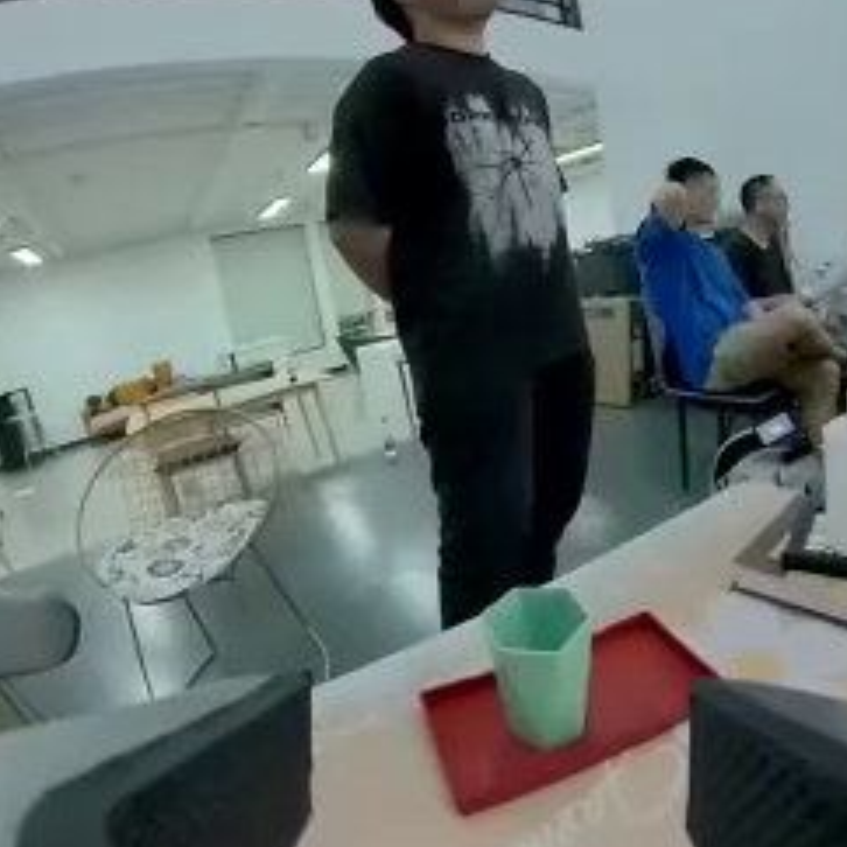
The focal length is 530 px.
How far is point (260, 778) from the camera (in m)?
0.071
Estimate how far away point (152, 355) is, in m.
4.659
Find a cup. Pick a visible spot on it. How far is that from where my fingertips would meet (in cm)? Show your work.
Where the fingertips would meet: at (461, 661), depth: about 10.7 cm
Cup: at (540, 663), depth: about 28.4 cm
Forward = object depth - fingertip depth = 28.4 - 10.7 = 17.7 cm
Right of the fingertips: about 3.3 cm
Down from the fingertips: about 9.0 cm
Total distance = sqrt(forward^2 + right^2 + down^2) = sqrt(17.7^2 + 3.3^2 + 9.0^2) = 20.1 cm
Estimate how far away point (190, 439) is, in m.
2.159
